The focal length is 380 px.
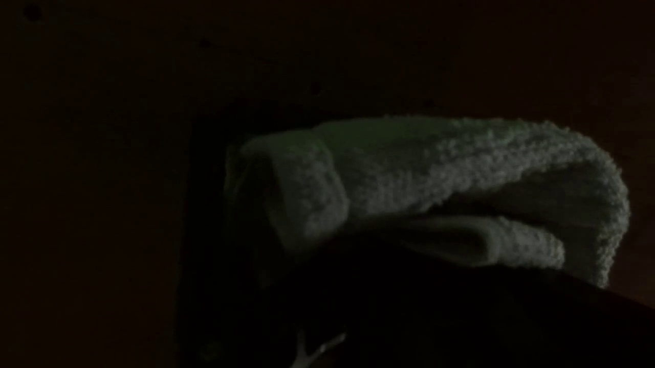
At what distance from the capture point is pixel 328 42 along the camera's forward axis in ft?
0.757

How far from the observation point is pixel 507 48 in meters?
0.249

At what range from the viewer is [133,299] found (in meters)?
0.260

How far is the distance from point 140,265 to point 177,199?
5.4 cm

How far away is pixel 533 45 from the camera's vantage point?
25.1 cm

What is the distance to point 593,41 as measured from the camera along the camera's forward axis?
0.256 m

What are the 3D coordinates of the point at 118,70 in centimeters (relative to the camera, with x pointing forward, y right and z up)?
(21.8, -12.2, 6.7)

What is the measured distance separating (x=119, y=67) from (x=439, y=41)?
0.639ft

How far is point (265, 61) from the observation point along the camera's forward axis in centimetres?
22.9

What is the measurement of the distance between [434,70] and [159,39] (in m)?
0.170

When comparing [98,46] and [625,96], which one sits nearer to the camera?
[98,46]

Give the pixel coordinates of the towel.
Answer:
(384, 178)

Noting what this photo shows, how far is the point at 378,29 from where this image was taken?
233 millimetres

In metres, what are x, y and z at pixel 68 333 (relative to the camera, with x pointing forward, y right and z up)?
(0.260, -0.180, -0.102)

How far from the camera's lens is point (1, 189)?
0.743ft

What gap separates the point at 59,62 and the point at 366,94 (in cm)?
17.9

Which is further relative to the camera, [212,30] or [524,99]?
[524,99]

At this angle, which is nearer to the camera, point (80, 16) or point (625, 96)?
point (80, 16)
